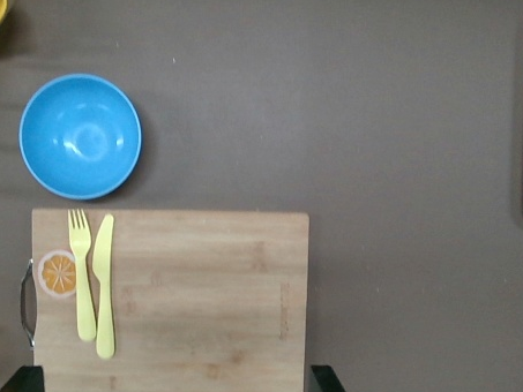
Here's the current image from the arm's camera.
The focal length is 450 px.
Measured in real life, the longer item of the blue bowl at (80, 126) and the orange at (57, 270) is the blue bowl.
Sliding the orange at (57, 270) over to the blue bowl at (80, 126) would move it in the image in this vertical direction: up.
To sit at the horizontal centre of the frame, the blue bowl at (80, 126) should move right.
